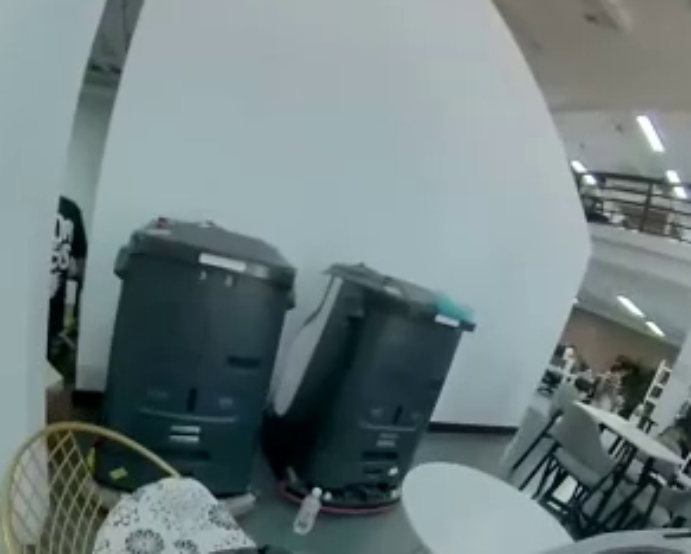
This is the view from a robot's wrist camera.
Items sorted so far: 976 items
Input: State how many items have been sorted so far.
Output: 976 items
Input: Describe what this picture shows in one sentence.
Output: Two large dark machines shaped like bins stand against a white wall in an indoor space with tables and chairs nearby.
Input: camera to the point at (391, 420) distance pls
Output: 1.54 m.
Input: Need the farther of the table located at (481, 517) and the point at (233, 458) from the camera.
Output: The point at (233, 458).
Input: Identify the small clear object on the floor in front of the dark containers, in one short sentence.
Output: It is a plastic bottle.
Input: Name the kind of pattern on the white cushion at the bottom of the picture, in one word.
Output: Floral
